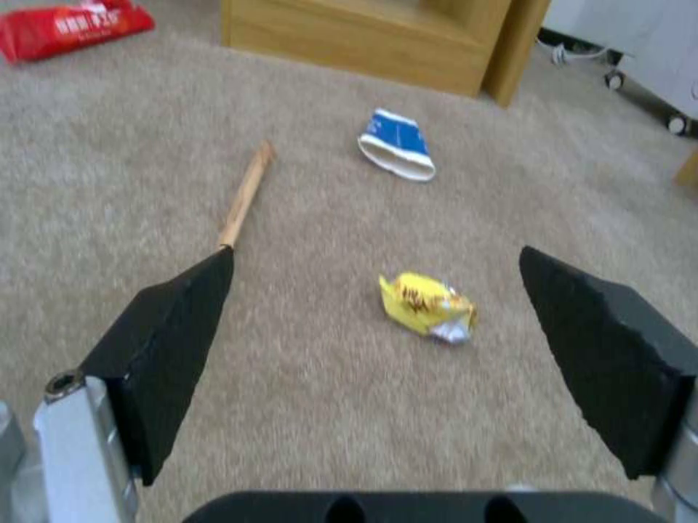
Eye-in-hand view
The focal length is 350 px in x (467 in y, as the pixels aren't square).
The longest visible dimension of the yellow wrapper is 10.0 cm.
The range from the camera to the yellow wrapper is 35.1 cm.
